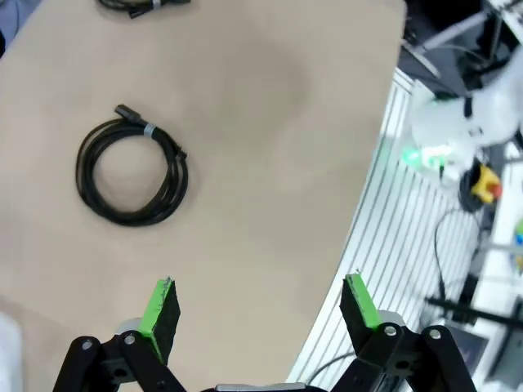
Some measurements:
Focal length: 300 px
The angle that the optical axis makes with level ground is 73 deg.
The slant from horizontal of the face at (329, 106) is 0 deg.
